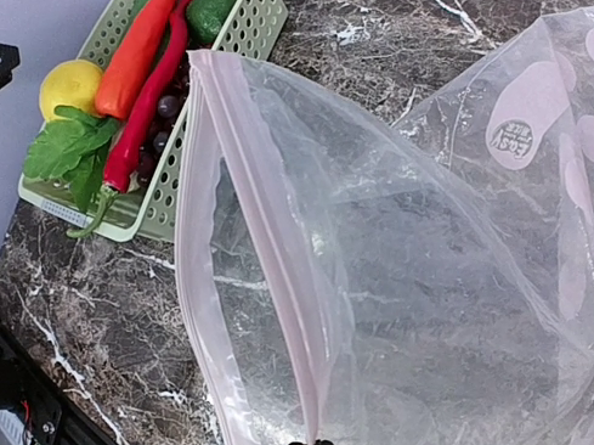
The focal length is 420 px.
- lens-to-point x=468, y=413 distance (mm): 246
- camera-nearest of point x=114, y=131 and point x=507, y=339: point x=507, y=339
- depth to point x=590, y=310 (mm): 234
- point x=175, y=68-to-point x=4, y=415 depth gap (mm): 70
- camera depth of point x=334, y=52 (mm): 376
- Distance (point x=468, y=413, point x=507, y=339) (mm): 58
